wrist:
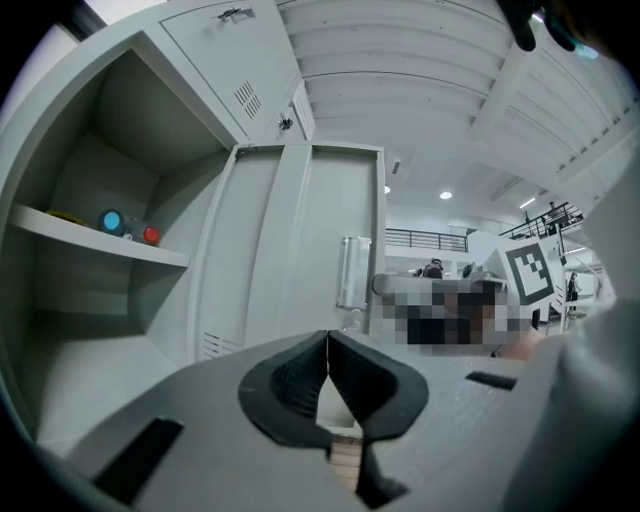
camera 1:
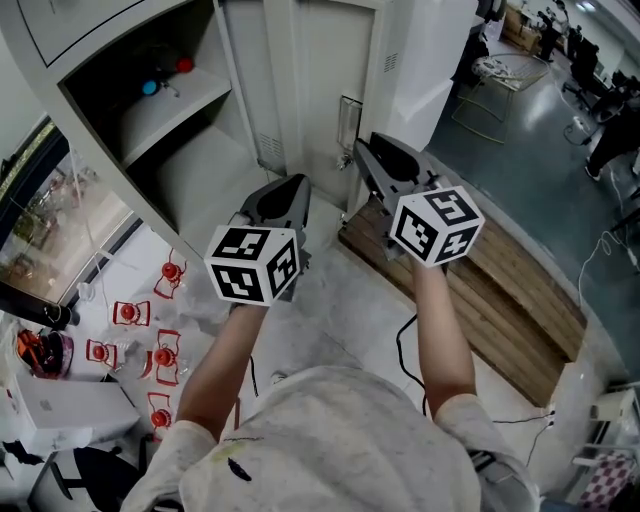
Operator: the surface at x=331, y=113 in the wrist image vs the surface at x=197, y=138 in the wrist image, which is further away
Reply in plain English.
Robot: The surface at x=331, y=113 in the wrist image is the more distant one.
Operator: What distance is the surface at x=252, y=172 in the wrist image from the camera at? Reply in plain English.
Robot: 9.0 in.
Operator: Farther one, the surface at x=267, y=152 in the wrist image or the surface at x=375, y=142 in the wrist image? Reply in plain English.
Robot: The more distant is the surface at x=375, y=142 in the wrist image.
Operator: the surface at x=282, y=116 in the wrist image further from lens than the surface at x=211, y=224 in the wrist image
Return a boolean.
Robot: True
